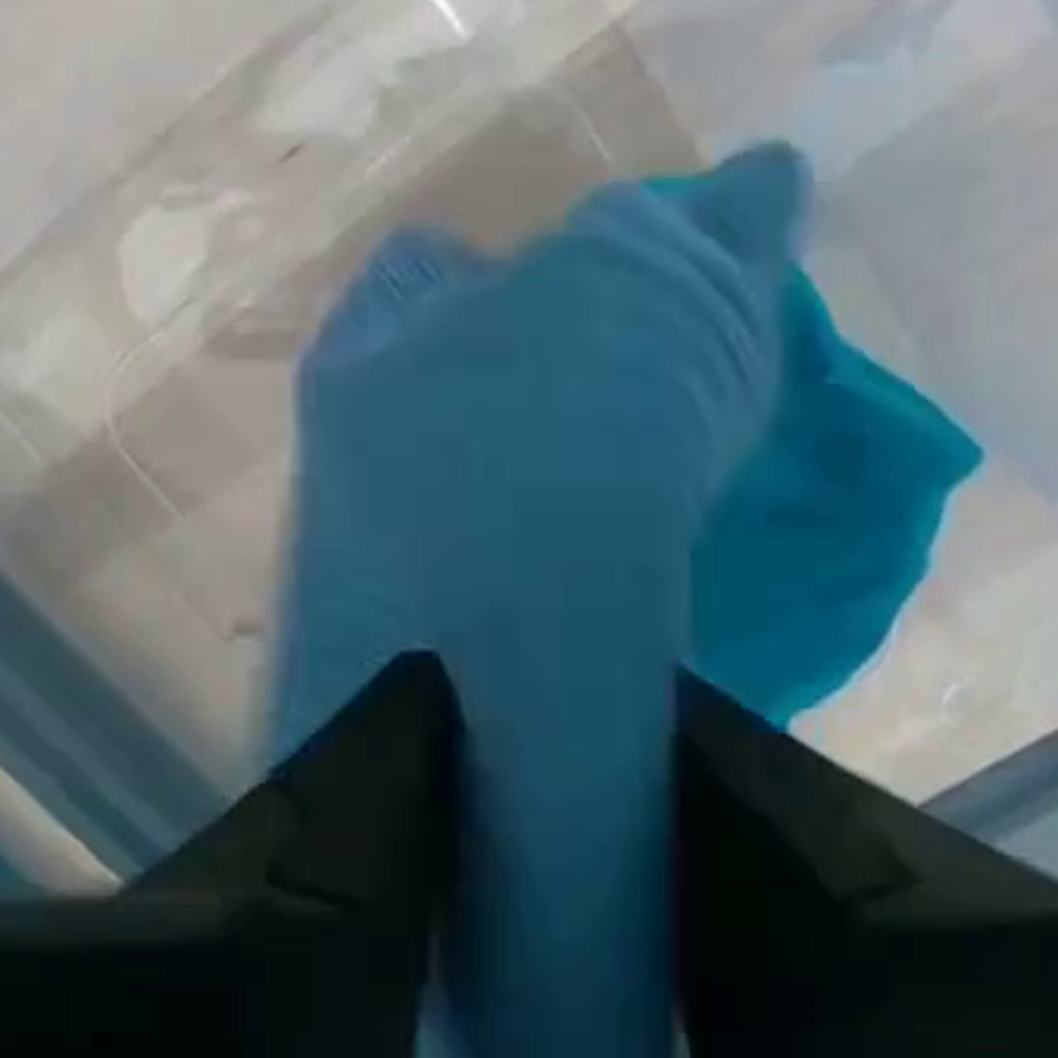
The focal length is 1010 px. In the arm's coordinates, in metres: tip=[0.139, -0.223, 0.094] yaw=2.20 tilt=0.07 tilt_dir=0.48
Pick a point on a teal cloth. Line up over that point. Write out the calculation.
Teal cloth: at (822, 529)
Where the gripper would land: (516, 683)
Gap right in the image ~ 0.064 m
Gap up in the image ~ -0.019 m (measured in the arm's xy plane; from this camera angle, the point appears above the landing spot)
Image right, in the arm's axes = (cos(yaw), sin(yaw)) = (cos(2.20), sin(2.20)) = (-0.589, 0.808)
Image up, in the arm's axes = (-sin(yaw), cos(yaw)) = (-0.808, -0.589)
Move = gap right * image right + gap up * image up = 0.064 * (-0.589, 0.808) + (-0.019) * (-0.808, -0.589) = (-0.022, 0.063) m
Goal = tip + move = (0.139, -0.223) + (-0.022, 0.063) = (0.117, -0.160) m
Distance to move = sqrt((-0.022)**2 + 0.063**2) = 0.067 m
Lined up before moving (within 0.02 m)? 0.067 >= 0.02, so no
